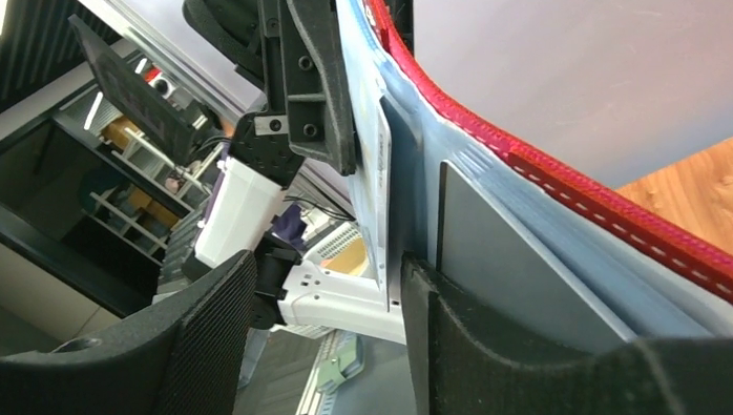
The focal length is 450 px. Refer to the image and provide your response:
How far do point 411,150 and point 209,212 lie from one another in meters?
0.369

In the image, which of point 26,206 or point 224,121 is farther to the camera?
point 26,206

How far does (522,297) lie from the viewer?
85 mm

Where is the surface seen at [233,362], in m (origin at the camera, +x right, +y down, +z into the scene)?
(-0.036, 0.042, 0.121)

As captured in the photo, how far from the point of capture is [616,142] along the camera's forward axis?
0.628 metres

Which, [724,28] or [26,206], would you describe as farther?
[26,206]

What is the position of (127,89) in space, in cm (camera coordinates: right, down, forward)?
(-35.4, -17.4, 64.8)

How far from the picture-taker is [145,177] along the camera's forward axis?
4.102m

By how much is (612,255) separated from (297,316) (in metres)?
0.461

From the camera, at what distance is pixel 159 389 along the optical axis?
2.90 inches

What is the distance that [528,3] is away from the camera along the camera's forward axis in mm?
545

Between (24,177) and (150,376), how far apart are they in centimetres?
473.6

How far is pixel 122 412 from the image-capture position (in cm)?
6.2

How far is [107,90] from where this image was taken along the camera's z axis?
2.443ft

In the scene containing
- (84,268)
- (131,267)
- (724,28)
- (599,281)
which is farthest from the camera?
(131,267)

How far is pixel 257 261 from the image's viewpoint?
51.5cm

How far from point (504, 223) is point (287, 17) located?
0.497 feet

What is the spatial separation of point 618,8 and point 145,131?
776 millimetres

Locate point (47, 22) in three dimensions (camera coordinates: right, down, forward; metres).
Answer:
(-2.386, -1.384, 3.225)

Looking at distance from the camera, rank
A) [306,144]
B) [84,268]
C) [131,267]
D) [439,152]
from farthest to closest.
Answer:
[131,267] > [84,268] > [306,144] > [439,152]

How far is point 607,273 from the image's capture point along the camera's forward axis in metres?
0.069

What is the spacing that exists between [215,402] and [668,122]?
2.168 ft
